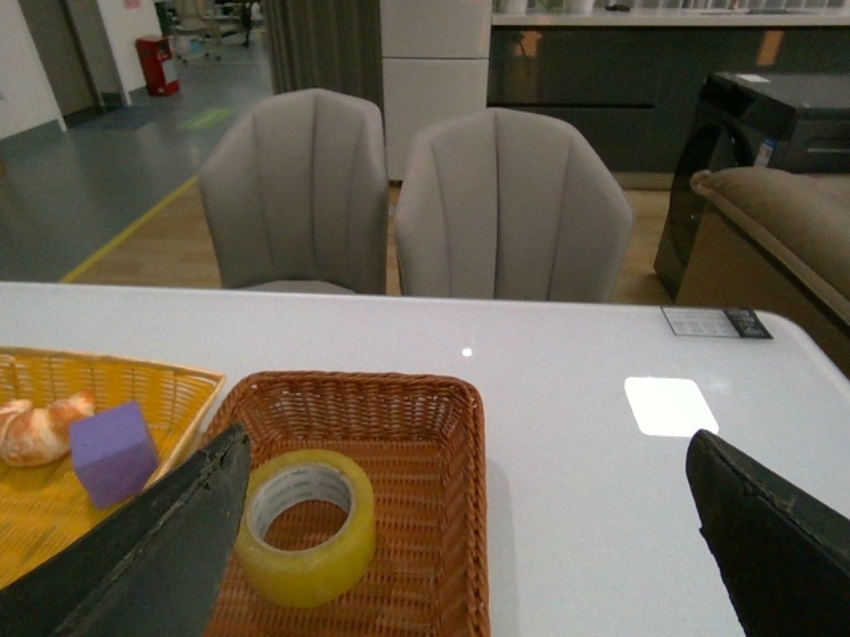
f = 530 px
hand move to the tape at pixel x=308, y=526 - 11 centimeters to the left, 32 centimeters down and 24 centimeters forward
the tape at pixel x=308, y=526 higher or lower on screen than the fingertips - lower
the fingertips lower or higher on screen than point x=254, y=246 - lower
